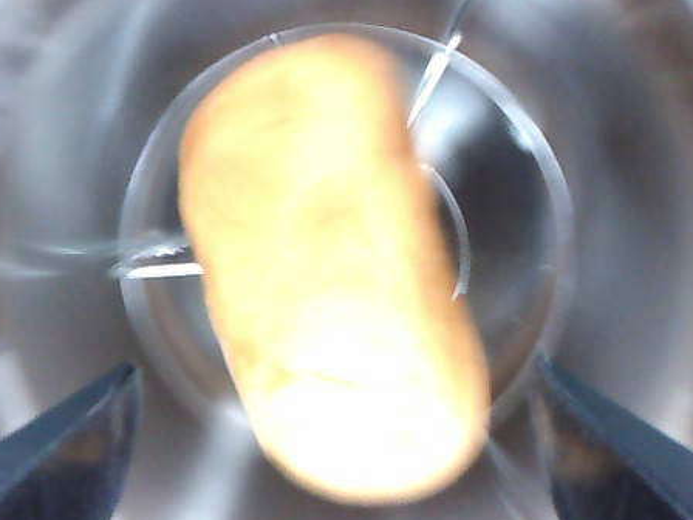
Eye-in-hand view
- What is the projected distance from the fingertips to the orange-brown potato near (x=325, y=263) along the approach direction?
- 0.4 in.
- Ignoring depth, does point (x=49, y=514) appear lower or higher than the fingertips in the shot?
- Lower.
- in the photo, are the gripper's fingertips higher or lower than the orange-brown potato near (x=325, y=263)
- Lower.
